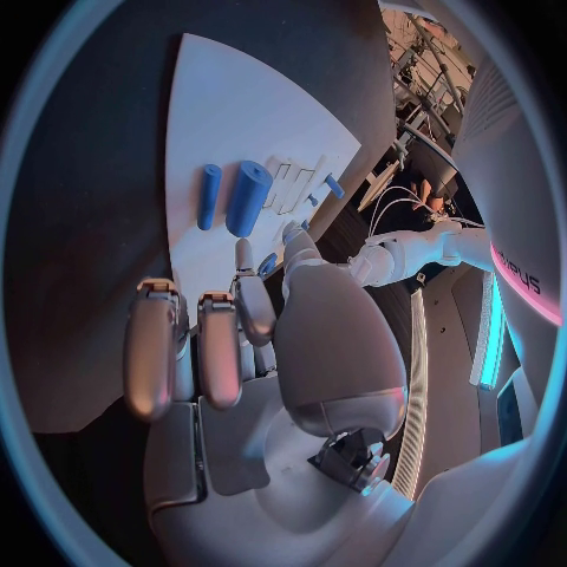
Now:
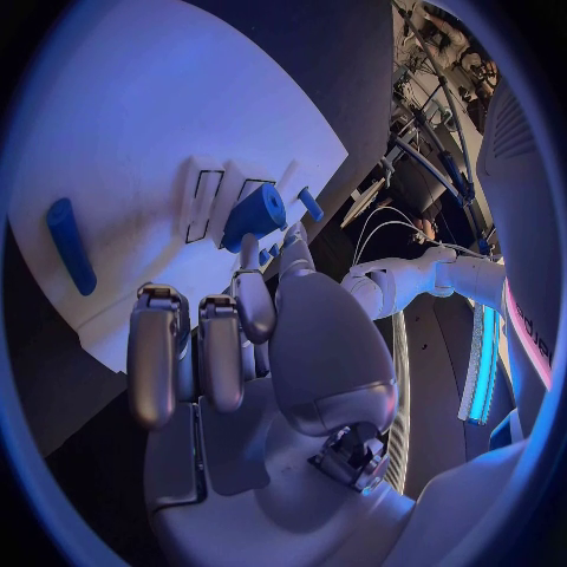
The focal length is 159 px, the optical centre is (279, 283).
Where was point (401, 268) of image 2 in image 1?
[410, 238]
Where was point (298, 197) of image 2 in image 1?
[324, 181]
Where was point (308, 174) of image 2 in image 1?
[333, 163]
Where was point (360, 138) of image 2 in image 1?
[370, 131]
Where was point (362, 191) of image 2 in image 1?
[377, 174]
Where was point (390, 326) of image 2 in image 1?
[409, 310]
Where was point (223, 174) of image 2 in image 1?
[289, 165]
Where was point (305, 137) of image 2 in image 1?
[330, 139]
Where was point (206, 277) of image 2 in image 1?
[259, 241]
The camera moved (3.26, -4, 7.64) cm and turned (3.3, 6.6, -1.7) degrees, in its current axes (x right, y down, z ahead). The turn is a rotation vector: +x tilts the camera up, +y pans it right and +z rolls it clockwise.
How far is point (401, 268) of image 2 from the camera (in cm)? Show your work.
Match in image 1: (410, 238)
Lens distortion: too large to triangulate
Depth ≈ 30.8 cm
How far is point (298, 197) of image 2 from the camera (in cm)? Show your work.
Match in image 1: (324, 181)
Lens distortion: too large to triangulate
Depth ≈ 22.9 cm
